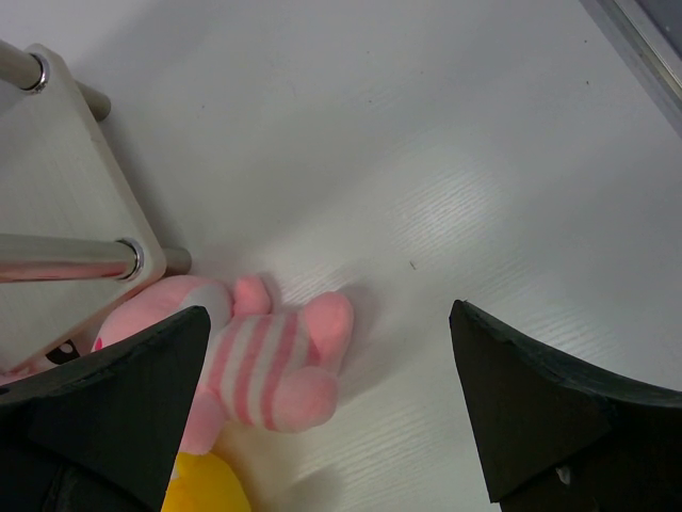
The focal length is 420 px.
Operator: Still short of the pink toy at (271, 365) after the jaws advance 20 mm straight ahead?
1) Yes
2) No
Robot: 1
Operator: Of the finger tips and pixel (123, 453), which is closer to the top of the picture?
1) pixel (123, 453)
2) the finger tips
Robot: 2
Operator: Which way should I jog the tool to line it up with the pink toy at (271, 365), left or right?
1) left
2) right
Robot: 1
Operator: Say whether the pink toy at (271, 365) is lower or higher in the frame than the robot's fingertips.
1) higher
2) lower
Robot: 2
